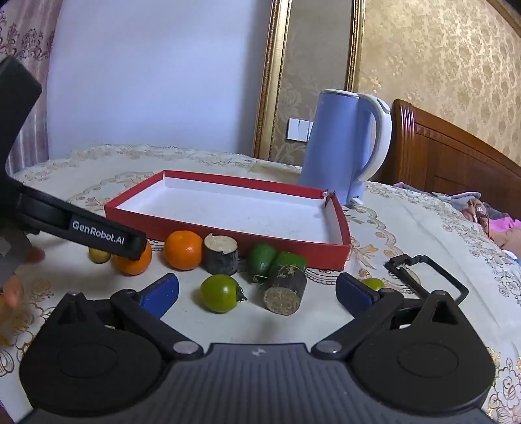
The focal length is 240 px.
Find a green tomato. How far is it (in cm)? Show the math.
Location: (221, 293)
Endpoints: (212, 275), (229, 311)
Span in pixels = √((229 − 212)² + (311 − 275)²) = 40 px
Actual span ≈ 3.3 cm
Depth = focal length × actual span ÷ span in pixels = 240 × 3.3 ÷ 40 = 19.8 cm
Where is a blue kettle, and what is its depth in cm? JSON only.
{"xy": [341, 161], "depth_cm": 43.7}
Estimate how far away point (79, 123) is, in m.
1.008
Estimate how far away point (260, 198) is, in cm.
42.2
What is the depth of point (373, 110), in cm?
36.7
